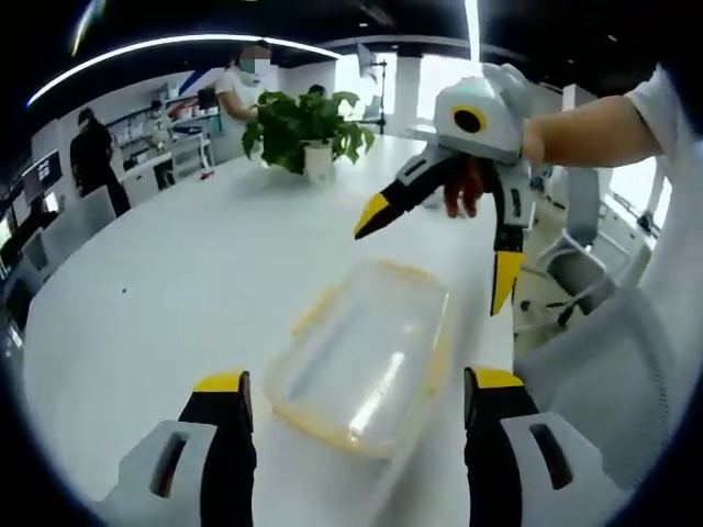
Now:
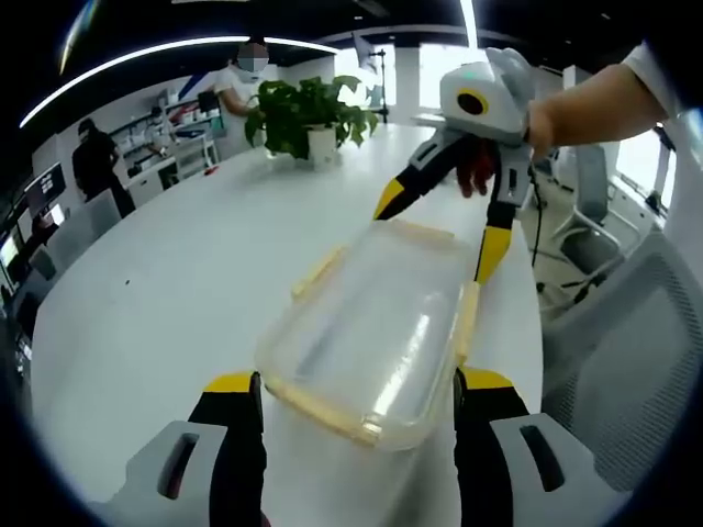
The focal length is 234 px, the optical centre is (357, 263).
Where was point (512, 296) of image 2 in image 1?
[487, 327]
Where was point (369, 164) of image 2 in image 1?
[362, 181]
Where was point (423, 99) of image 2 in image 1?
[421, 110]
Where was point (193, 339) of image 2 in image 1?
[192, 354]
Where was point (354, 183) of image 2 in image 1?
[346, 201]
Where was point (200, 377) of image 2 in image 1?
hidden
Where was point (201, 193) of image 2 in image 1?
[197, 199]
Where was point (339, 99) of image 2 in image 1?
[338, 114]
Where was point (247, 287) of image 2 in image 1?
[242, 306]
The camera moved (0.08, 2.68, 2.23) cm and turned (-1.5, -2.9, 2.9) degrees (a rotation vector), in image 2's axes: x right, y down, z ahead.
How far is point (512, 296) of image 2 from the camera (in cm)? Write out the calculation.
In image 1: (487, 327)
Lens distortion: too large to triangulate
Depth by eye ≈ 22.9 cm
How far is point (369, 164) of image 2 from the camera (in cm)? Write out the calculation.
In image 1: (362, 181)
Lens distortion: too large to triangulate
Depth by eye ≈ 61.9 cm
